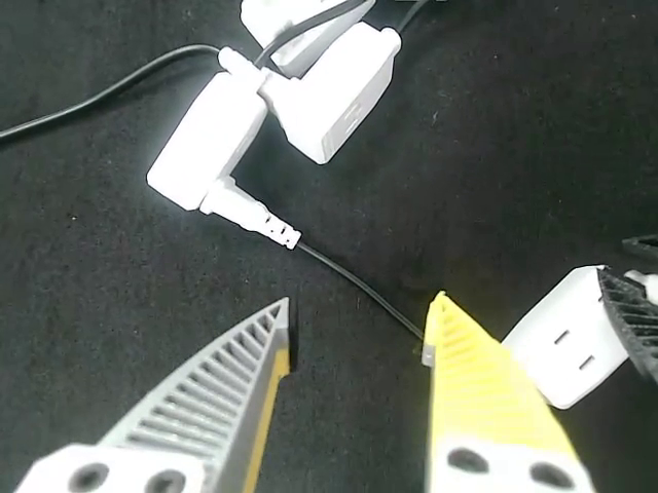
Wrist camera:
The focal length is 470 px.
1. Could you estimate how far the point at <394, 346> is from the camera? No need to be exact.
approx. 182 millimetres
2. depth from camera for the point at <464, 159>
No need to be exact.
approx. 191 millimetres
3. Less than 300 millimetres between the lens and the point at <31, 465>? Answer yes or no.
yes
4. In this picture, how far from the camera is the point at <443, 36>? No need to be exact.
approx. 198 millimetres
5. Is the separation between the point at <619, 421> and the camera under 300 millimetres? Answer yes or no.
yes
